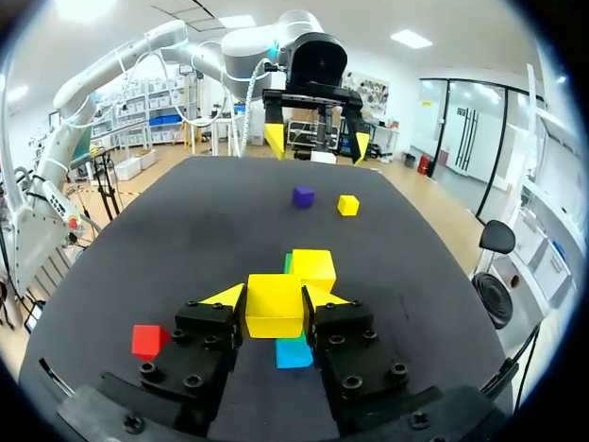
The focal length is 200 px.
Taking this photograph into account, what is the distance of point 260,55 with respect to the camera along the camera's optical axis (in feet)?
0.88

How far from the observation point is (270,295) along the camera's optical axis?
10.0cm

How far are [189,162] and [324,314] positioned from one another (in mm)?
619

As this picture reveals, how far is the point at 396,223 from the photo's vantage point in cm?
37.3

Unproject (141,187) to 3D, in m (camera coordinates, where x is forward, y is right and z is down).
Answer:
(1.904, -1.879, -0.402)

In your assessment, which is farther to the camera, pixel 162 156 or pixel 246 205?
pixel 162 156

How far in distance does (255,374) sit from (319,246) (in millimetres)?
201

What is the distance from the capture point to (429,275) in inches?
10.04

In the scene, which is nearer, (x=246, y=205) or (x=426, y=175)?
(x=246, y=205)

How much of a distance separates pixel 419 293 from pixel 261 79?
47.7cm

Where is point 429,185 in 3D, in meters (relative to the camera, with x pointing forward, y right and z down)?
(2.989, 2.451, -0.615)

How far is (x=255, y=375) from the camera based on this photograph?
135mm

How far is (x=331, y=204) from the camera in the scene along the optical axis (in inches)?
16.08

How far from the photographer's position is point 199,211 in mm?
337

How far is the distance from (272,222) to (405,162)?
14.912ft

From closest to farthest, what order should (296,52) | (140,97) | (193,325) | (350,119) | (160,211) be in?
(193,325) < (296,52) < (350,119) < (160,211) < (140,97)

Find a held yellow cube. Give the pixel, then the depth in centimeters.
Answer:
(274, 304), 9.5 centimeters

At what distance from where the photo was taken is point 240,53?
0.26 m
